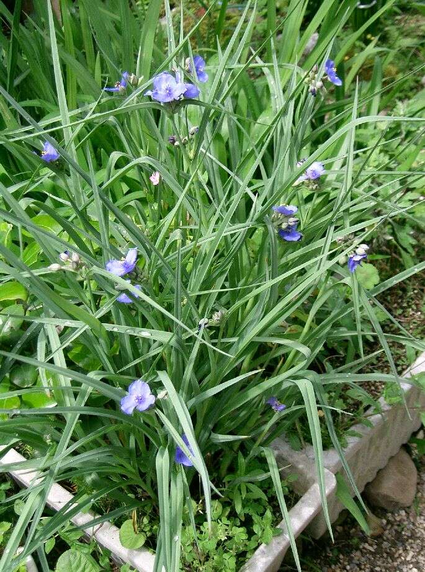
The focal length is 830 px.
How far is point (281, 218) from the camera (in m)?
0.823
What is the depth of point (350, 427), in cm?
104.2
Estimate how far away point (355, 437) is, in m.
1.024
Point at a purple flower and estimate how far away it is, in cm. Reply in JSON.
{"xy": [166, 88], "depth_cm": 77.0}
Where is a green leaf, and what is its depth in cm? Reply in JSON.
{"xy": [350, 502], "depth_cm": 98.1}
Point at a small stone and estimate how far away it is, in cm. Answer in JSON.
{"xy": [394, 484], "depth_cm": 114.6}
